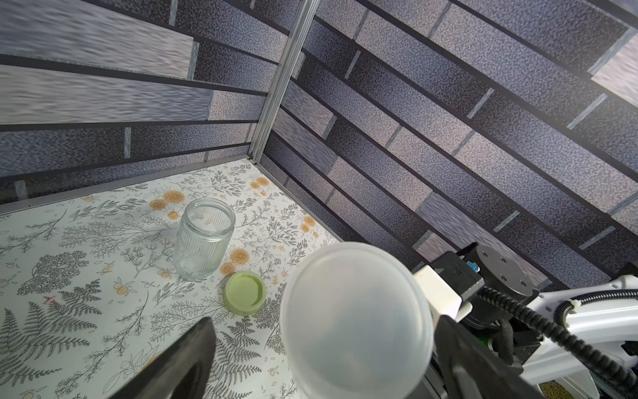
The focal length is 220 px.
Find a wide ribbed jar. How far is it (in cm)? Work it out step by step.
Position in the image: (207, 225)
Endpoints: (188, 280), (215, 199)
Size in pixels = √((215 - 188)² + (280 - 199)²) = 85 px
Physical size ≈ 13.9 cm
Depth = focal length · physical size / size in pixels = 220 · 13.9 / 85 = 36.0 cm
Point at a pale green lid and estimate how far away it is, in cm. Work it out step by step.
Position in the image: (244, 290)
Endpoints: (225, 285), (264, 301)
Size in pixels = √((264 - 225)² + (301 - 285)²) = 42 px
Physical size ≈ 7.8 cm
Depth = focal length · physical size / size in pixels = 220 · 7.8 / 42 = 40.9 cm
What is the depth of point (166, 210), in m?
0.483
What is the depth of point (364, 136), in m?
0.669
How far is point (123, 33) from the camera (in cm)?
36.6
